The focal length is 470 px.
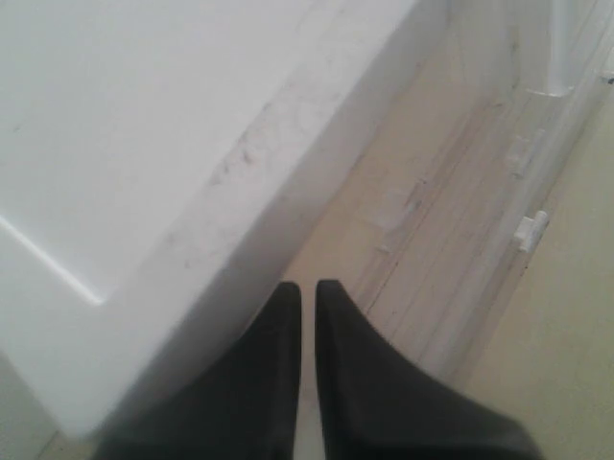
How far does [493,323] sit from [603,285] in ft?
0.224

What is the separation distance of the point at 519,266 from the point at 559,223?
1.66 inches

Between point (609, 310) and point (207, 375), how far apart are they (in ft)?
0.943

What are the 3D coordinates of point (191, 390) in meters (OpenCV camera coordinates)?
(-0.016, 0.026, 0.068)

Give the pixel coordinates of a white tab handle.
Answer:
[531, 230]

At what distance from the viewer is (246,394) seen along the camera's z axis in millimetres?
68

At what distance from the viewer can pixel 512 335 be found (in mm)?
295

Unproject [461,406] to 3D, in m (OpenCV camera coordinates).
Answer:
(0.020, 0.025, 0.061)

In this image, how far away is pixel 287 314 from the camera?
0.316ft

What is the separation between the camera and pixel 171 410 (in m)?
0.064

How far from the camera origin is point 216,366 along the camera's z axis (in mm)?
75

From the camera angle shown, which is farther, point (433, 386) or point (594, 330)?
point (594, 330)

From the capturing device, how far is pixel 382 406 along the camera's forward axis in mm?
61

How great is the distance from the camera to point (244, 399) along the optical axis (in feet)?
0.217

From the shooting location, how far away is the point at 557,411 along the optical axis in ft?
0.866

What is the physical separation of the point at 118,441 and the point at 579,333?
0.295 m

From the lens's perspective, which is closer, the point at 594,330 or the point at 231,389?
the point at 231,389

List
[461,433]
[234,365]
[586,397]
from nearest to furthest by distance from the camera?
1. [461,433]
2. [234,365]
3. [586,397]
